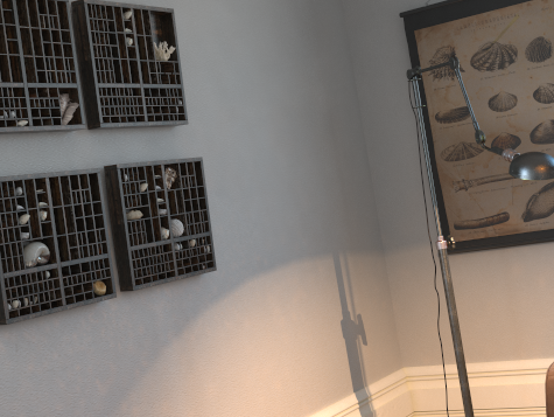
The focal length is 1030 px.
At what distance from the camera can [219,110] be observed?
4011 mm

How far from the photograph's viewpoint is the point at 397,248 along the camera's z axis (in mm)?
4951

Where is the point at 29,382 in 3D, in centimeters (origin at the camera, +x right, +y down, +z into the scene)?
(-72, 51, 301)

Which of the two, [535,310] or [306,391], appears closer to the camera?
[306,391]

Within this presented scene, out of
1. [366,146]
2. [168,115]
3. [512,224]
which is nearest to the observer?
[168,115]

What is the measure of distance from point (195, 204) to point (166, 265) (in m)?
0.28

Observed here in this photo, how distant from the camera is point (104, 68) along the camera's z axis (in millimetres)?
3381

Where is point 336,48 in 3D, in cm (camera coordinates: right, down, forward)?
(28, -75, 487)

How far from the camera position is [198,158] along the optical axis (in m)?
3.72

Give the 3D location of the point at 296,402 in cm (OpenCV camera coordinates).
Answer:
(8, 78, 417)

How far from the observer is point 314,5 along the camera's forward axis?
15.6 feet

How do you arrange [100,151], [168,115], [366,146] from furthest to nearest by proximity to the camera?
[366,146]
[168,115]
[100,151]

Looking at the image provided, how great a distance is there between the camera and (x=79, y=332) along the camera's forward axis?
10.5 feet

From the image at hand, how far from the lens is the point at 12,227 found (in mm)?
2950

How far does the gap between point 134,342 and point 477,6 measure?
2231 millimetres

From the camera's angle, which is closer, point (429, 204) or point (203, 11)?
point (203, 11)

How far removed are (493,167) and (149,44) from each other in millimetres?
1773

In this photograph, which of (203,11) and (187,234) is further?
(203,11)

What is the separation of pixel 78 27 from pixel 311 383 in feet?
5.88

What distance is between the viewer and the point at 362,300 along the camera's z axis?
187 inches

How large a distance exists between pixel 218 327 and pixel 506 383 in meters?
1.58

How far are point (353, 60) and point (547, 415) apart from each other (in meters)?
2.17

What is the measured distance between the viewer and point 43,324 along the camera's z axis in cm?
309
